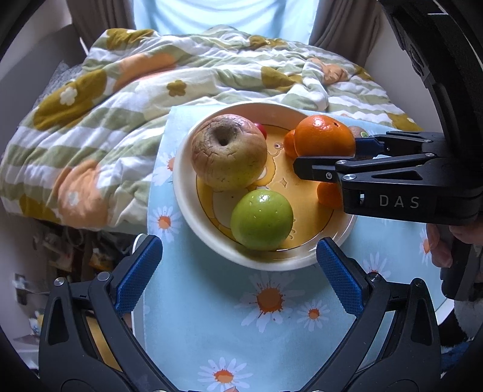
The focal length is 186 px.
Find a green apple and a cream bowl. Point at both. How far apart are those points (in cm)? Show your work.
Green apple: at (260, 220), depth ~ 13.3 cm
Cream bowl: at (187, 192), depth ~ 16.9 cm
Offset in the image plane ~ 6.7 cm
Depth offset = 16.9 - 13.3 = 3.6 cm
Total distance = sqrt(offset in the image plane**2 + depth offset**2) = sqrt(6.7**2 + 3.6**2) = 7.6 cm
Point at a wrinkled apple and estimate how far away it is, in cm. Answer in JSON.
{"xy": [228, 152], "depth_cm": 14.7}
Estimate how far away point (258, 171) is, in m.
0.161
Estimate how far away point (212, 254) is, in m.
0.170
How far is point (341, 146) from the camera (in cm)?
12.7
